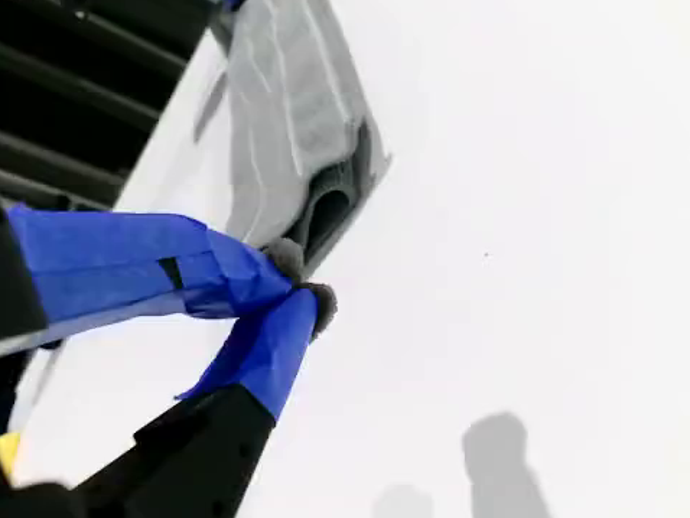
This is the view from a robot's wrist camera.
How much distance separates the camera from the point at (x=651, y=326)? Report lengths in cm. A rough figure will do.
I'd say 14 cm.

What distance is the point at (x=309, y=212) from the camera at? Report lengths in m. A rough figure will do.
Roughly 0.27 m from the viewpoint.

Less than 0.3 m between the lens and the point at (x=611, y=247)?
Yes.

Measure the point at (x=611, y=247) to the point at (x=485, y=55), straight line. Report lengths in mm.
The distance is about 98 mm.

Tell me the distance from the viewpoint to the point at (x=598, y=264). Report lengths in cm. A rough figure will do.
Close to 15 cm.

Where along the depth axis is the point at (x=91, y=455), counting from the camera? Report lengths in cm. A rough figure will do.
Close to 48 cm.

